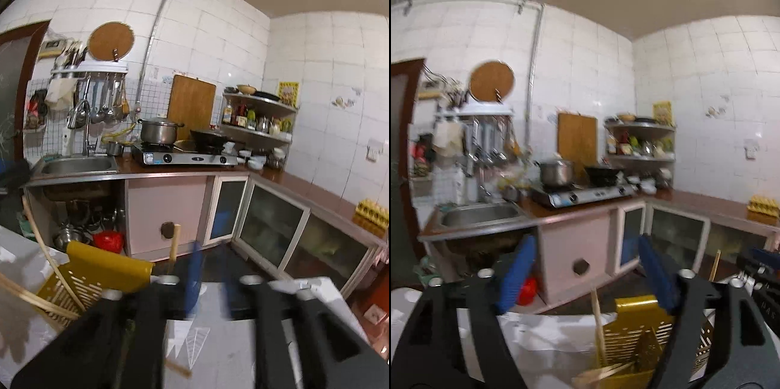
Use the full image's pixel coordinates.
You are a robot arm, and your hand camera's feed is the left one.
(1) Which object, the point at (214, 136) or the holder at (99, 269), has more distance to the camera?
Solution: The point at (214, 136).
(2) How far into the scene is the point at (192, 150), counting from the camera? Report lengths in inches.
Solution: 52.5 inches.
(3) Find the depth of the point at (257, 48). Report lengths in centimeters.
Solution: 152.7 centimeters.
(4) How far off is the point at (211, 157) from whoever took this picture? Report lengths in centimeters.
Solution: 122.6 centimeters.
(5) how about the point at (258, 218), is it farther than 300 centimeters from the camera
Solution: No.
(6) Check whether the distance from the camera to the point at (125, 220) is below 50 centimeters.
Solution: No.
